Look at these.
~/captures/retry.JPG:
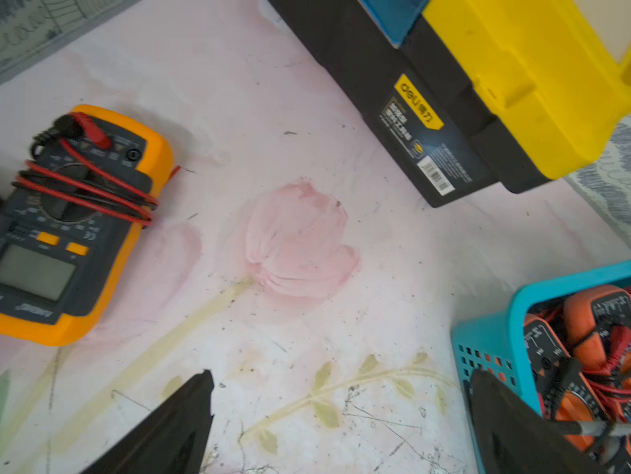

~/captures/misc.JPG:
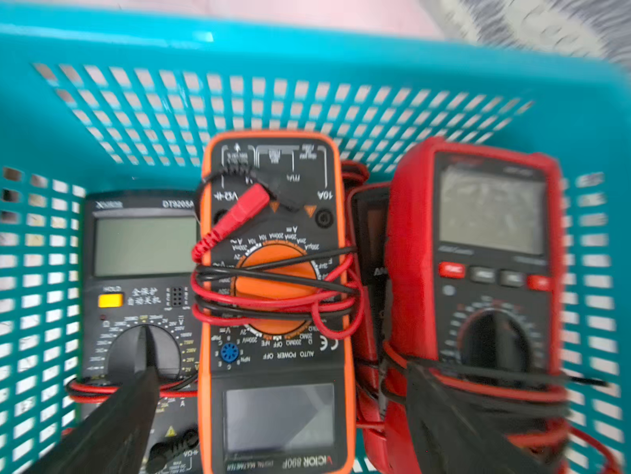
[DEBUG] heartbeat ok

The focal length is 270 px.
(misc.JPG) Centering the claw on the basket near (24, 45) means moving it 10 cm to the left and 10 cm up.
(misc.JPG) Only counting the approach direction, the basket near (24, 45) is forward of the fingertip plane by 6 cm.
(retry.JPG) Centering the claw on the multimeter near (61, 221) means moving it 17 cm to the left and 2 cm up.
